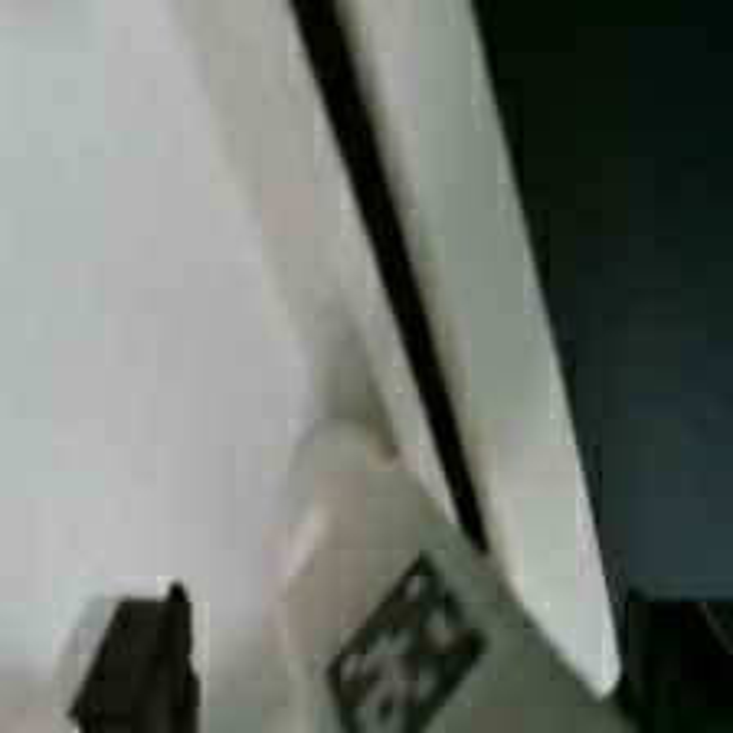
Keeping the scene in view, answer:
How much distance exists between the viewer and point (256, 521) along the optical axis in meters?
0.141

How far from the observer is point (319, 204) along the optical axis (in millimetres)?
132

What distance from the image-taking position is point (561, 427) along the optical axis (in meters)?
0.122

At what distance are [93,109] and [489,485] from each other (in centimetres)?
10.5

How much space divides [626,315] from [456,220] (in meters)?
0.070

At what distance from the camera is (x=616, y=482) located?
6.27 inches

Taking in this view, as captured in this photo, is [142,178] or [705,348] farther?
[705,348]

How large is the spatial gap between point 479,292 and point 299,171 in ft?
0.158

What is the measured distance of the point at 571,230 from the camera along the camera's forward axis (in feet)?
0.475

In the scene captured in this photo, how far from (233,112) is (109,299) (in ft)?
0.130

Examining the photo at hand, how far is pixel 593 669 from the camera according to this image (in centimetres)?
13.4

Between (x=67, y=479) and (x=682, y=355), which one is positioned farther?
(x=682, y=355)

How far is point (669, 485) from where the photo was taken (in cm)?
16.3

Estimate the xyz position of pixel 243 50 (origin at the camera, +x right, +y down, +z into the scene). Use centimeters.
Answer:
(-3.1, -4.2, 12.4)

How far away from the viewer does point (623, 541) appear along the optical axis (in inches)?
6.40

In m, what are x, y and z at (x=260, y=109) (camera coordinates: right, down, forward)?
(-0.027, -0.034, 0.126)

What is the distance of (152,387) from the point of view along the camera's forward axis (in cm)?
13.1

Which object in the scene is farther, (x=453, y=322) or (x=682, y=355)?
(x=682, y=355)

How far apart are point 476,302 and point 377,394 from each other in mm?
37

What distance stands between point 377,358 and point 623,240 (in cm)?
7.3

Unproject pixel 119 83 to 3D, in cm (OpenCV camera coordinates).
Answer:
(-5.9, -3.6, 12.0)
